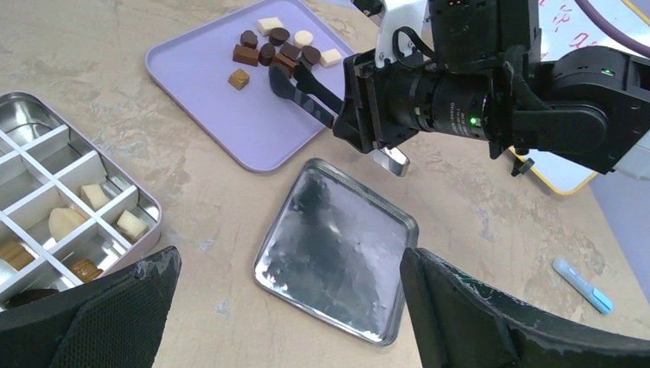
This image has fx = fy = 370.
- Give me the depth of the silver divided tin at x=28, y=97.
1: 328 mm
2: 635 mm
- 1
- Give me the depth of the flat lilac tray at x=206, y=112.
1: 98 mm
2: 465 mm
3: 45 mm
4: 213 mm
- 2
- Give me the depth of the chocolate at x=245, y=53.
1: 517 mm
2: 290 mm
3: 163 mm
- 1
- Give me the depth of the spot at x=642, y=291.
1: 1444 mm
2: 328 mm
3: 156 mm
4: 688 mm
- 4
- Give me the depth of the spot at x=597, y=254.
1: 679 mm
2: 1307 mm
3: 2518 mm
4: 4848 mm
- 1
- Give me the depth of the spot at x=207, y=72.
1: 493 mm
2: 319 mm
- 1
